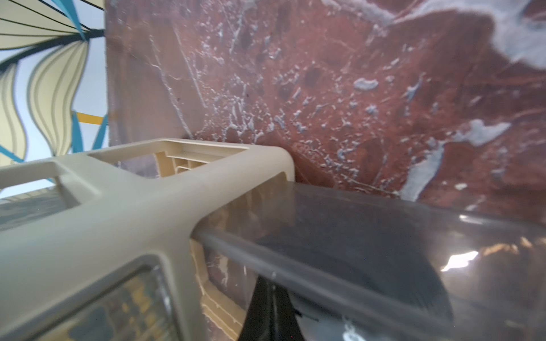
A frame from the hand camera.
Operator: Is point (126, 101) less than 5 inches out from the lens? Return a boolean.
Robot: false
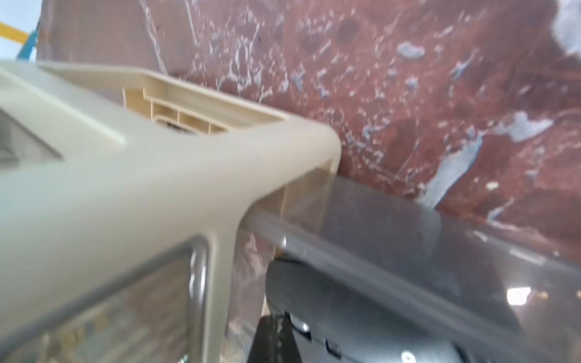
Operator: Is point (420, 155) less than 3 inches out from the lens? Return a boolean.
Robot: false
